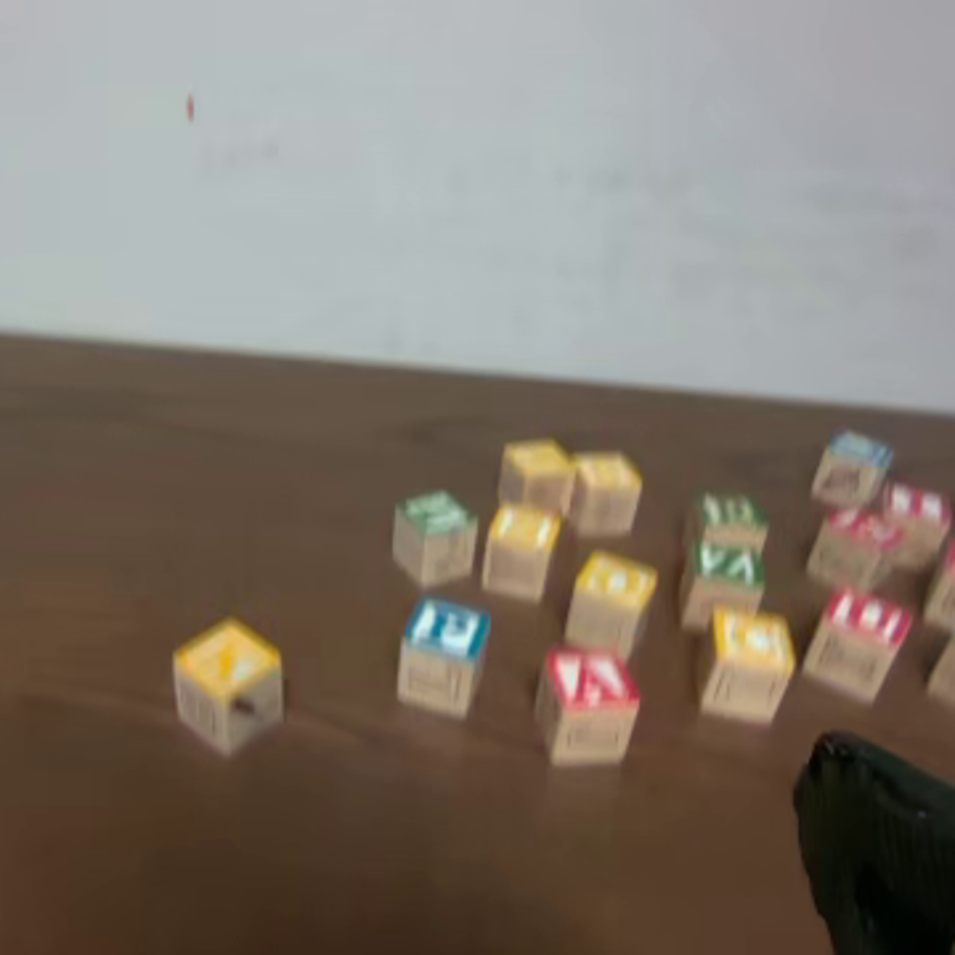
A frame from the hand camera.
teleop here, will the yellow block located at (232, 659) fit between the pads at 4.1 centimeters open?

yes

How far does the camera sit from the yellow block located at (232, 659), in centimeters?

The yellow block located at (232, 659) sits about 32.2 centimeters away.

